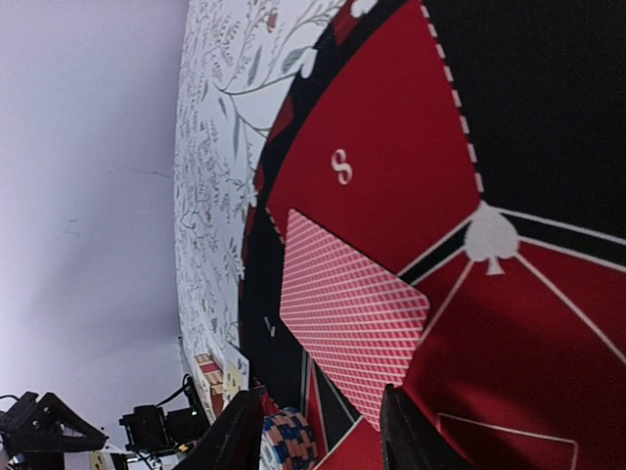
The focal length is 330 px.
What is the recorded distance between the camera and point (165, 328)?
68.6 cm

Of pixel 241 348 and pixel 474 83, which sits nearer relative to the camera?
pixel 474 83

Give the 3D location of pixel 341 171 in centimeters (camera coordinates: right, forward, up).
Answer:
(1.0, 12.3, 2.3)

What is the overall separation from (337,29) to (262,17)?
0.327ft

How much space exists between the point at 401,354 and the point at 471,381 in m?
0.028

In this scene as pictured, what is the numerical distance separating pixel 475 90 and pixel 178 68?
1.968 ft

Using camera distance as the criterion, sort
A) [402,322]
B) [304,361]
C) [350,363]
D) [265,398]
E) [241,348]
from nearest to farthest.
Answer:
[402,322]
[350,363]
[304,361]
[265,398]
[241,348]

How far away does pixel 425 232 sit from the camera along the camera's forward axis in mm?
91

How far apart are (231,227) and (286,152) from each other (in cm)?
11.3

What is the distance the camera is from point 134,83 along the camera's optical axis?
495 millimetres

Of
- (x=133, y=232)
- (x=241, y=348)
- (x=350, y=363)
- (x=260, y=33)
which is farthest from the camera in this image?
(x=133, y=232)

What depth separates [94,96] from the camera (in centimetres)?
46.5

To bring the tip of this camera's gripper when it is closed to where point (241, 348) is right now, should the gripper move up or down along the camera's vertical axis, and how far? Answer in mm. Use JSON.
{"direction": "down", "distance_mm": 40}

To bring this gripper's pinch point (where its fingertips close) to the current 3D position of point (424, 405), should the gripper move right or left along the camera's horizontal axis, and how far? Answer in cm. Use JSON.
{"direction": "right", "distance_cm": 3.3}

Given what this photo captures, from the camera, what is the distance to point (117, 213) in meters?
0.559

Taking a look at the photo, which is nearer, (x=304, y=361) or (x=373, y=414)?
(x=373, y=414)

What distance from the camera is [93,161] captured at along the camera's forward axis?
1.652 ft

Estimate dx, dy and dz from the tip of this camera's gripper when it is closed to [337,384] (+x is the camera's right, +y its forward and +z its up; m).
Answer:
(0.009, 0.042, -0.013)

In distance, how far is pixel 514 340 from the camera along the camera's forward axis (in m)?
0.067

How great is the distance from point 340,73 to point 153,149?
0.544 m

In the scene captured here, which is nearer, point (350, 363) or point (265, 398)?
point (350, 363)

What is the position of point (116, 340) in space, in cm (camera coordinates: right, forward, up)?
(-44.2, 62.9, -23.9)

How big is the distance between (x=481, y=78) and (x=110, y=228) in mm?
654

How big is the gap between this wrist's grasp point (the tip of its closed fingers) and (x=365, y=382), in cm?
3.1

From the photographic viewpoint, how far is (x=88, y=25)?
41.0cm

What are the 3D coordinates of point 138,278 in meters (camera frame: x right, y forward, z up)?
(-0.363, 0.618, -0.094)

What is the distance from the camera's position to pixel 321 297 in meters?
0.142
